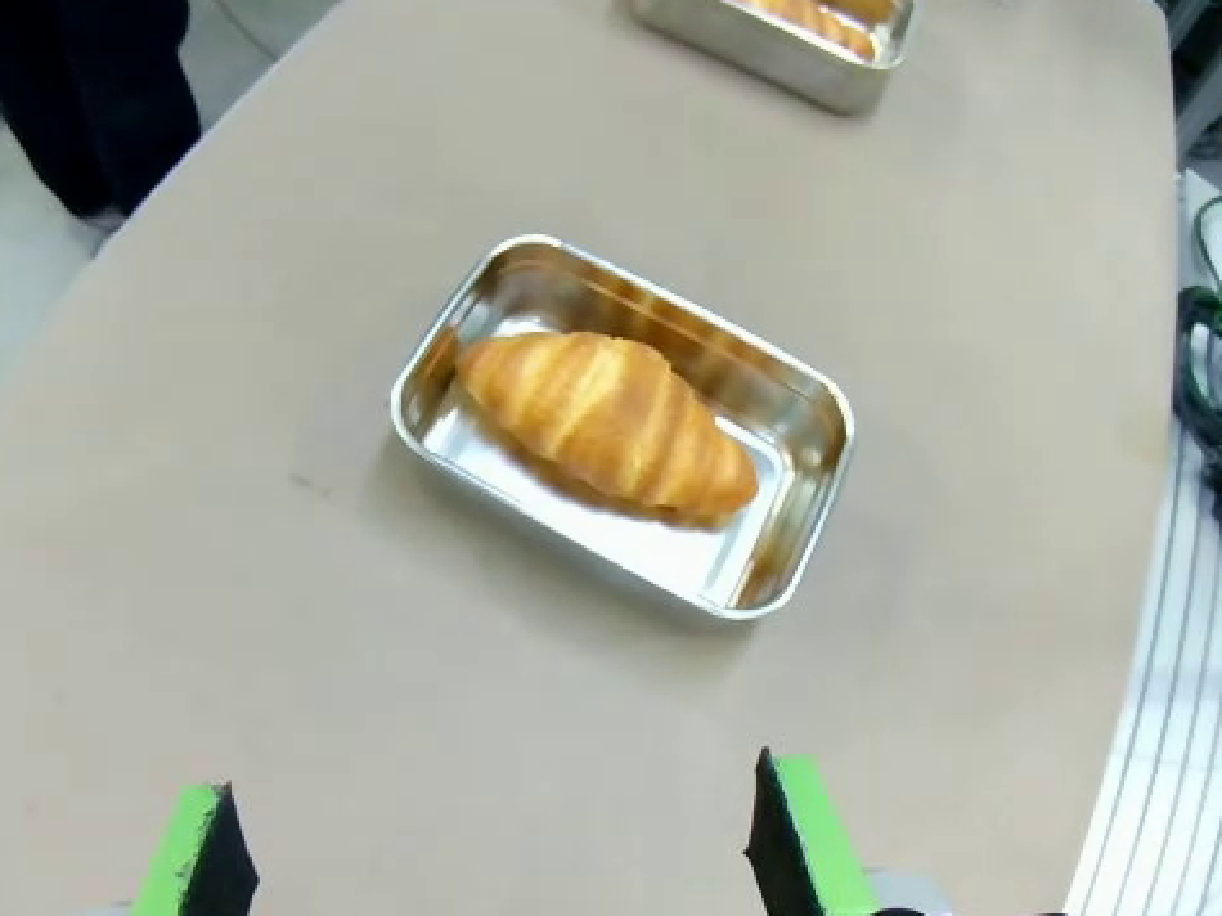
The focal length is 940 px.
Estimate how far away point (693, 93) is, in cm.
53.4
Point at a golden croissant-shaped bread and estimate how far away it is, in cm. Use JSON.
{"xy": [595, 405], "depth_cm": 40.3}
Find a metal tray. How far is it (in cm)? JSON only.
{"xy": [739, 572], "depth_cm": 41.9}
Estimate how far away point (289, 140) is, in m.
0.499
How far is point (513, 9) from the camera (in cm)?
55.4
